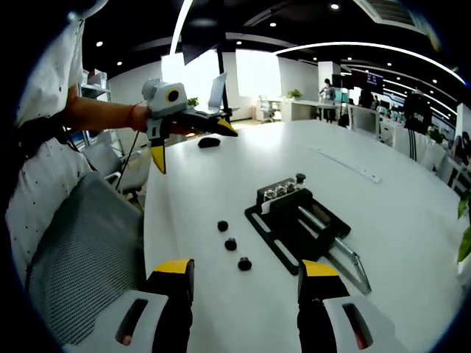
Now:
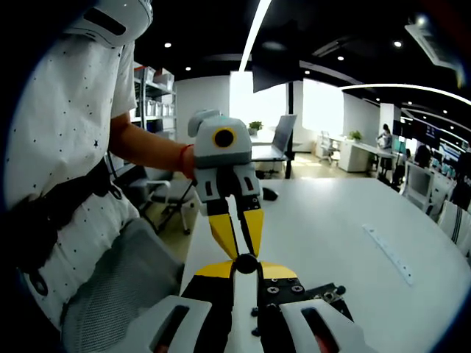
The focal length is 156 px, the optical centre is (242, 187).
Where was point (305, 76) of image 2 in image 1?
[237, 47]
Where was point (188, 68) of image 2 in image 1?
[119, 63]
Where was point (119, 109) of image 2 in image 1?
[72, 80]
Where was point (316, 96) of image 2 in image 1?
[251, 64]
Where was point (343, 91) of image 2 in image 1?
[277, 55]
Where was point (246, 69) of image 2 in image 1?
[176, 51]
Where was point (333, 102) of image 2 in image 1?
[268, 66]
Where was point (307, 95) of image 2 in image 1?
[240, 65]
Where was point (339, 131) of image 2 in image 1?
[277, 93]
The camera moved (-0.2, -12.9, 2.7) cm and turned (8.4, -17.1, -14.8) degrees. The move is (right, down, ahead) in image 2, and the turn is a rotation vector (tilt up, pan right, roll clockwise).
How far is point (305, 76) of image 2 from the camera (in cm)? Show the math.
Same point in image 1: (237, 47)
Lens distortion: too large to triangulate
Estimated depth ≈ 373.2 cm
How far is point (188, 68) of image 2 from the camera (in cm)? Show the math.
Same point in image 1: (119, 63)
Lens distortion: too large to triangulate
Estimated depth ≈ 303.2 cm
